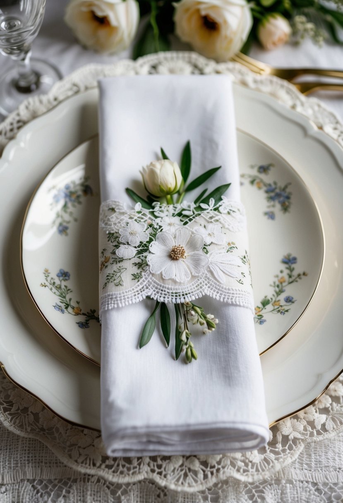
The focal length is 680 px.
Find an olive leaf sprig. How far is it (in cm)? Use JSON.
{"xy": [174, 197], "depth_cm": 44.0}
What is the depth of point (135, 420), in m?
0.37
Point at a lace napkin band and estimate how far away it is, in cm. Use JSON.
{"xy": [173, 253], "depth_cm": 40.0}
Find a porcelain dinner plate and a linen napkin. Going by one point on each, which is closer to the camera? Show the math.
Porcelain dinner plate: at (77, 244), depth ≈ 44.6 cm
Linen napkin: at (226, 353), depth ≈ 38.8 cm
Compare the depths: 38.8 < 44.6
Closer: linen napkin
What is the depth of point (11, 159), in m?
0.47
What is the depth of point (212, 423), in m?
0.37
